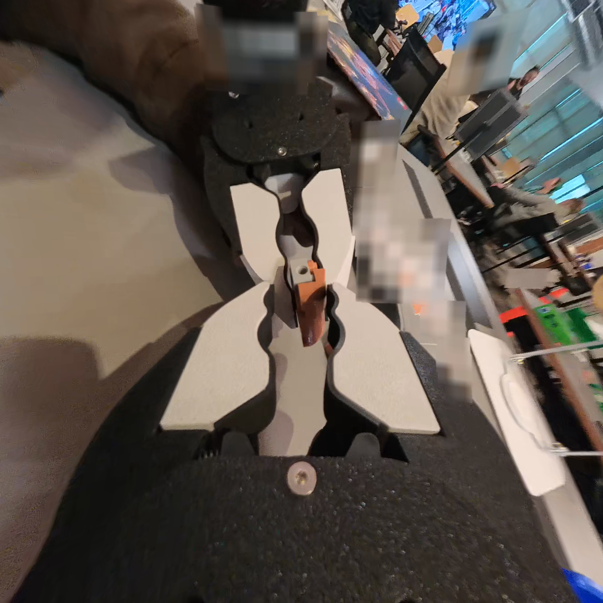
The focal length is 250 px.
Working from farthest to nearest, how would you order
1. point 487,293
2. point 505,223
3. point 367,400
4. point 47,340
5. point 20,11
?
point 505,223 > point 487,293 > point 20,11 > point 47,340 > point 367,400

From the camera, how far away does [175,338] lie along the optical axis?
16.0 centimetres

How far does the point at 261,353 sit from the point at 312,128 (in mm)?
135

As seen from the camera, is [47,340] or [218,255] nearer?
[47,340]

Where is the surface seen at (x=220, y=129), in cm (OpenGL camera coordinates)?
(-4.6, 9.8, -14.4)

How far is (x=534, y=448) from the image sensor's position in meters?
0.373

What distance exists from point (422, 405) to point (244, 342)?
58 millimetres

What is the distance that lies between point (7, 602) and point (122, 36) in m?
0.311

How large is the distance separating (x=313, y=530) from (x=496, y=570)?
0.029 metres

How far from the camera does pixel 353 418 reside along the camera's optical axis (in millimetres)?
68

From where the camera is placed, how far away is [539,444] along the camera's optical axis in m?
0.381

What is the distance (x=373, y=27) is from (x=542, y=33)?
13.005 ft

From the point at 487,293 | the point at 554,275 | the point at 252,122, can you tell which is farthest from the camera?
the point at 554,275

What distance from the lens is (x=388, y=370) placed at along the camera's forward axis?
79mm

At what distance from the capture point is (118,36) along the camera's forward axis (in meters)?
0.181

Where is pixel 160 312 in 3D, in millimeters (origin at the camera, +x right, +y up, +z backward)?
(-90, -7, -161)

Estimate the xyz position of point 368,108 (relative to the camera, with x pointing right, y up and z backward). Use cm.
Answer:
(12.1, 34.6, -45.3)

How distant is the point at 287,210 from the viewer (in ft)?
0.604

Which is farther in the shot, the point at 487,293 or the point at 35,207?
the point at 487,293

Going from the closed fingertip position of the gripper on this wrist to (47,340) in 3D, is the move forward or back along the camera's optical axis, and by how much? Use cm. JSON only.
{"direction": "back", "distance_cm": 1.9}

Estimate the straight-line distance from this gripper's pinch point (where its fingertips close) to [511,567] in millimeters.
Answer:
121

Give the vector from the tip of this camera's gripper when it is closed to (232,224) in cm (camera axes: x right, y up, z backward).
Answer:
(-4.0, 3.7, -0.5)

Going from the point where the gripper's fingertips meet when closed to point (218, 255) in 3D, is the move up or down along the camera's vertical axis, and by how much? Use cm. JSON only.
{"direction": "up", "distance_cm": 2.9}

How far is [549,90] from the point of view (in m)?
4.780

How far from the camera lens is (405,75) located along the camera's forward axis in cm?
182.7

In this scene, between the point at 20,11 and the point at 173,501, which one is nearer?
the point at 173,501

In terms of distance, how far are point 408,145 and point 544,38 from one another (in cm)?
553.0
